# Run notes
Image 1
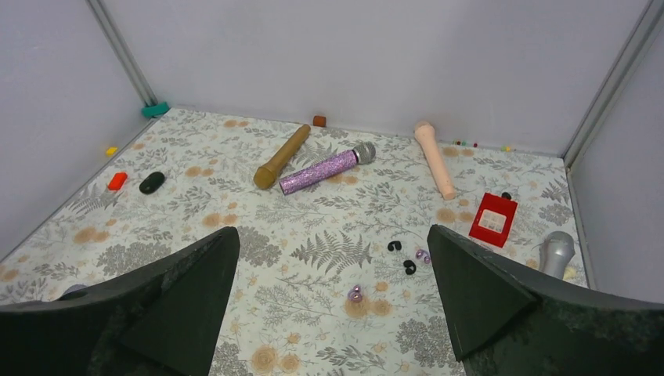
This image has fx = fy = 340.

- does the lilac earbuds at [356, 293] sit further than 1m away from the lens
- No
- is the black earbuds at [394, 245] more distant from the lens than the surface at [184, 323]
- Yes
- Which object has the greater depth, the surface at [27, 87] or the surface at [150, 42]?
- The surface at [150, 42]
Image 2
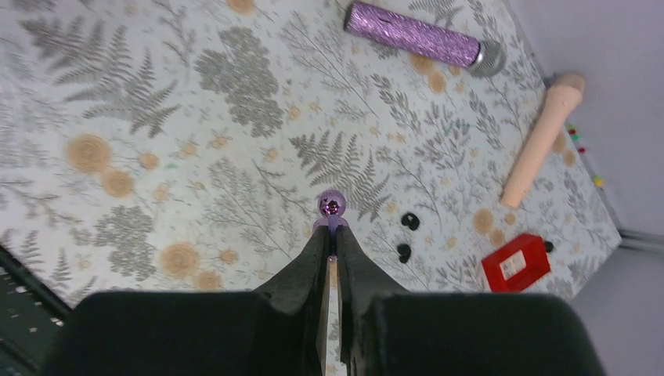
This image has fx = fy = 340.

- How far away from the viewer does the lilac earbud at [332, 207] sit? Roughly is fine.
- 0.16m
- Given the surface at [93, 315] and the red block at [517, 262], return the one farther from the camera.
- The red block at [517, 262]
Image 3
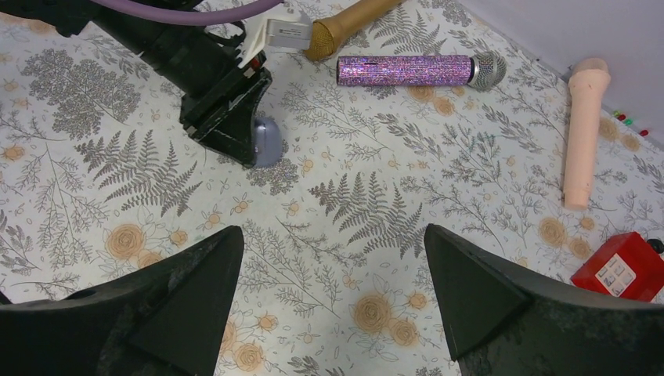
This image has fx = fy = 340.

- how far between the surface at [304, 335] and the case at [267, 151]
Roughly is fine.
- 0.21m
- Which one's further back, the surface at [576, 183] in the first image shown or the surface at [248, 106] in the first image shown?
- The surface at [248, 106] in the first image shown
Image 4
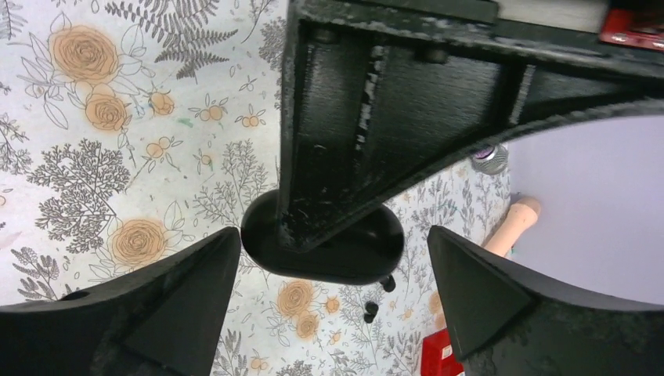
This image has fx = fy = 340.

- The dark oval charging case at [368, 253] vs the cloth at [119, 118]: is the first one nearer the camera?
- Yes
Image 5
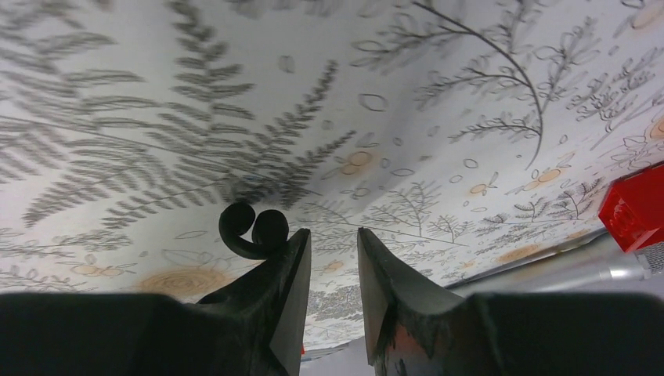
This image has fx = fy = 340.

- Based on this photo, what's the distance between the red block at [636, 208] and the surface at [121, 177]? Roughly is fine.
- 0.26m
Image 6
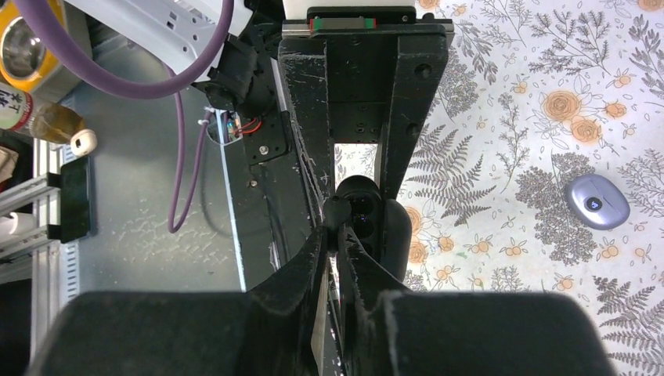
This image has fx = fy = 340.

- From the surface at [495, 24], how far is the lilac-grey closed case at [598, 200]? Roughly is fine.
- 0.27m
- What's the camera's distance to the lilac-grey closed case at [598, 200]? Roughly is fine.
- 0.36m
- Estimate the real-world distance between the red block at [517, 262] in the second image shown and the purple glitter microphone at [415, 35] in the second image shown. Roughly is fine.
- 0.38m
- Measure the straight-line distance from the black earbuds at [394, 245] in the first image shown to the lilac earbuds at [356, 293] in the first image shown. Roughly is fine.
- 0.12m
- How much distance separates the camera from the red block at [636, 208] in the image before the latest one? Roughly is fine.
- 0.20m
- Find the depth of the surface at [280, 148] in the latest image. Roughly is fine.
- 0.52m
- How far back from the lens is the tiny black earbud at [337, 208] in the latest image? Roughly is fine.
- 0.15m
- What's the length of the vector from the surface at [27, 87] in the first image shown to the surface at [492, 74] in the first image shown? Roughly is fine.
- 1.04m
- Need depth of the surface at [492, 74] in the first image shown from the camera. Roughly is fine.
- 0.72m
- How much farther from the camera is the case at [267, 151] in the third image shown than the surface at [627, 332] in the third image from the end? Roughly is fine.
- 0.35m
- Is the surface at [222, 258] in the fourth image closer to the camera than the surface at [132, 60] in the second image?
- Yes
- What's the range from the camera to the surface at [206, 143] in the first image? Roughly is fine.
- 0.92m
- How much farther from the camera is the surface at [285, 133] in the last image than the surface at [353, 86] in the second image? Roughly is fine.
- 0.08m
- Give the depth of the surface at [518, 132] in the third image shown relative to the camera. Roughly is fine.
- 0.48m
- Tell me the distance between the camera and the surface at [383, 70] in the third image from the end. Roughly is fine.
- 0.09m
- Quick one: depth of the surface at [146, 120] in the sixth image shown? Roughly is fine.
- 0.63m
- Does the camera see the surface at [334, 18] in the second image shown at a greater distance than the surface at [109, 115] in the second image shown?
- Yes
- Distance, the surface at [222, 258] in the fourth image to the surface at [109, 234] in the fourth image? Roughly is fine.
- 0.20m
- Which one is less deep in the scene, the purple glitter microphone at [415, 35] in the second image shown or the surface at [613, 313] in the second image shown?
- The purple glitter microphone at [415, 35] in the second image shown
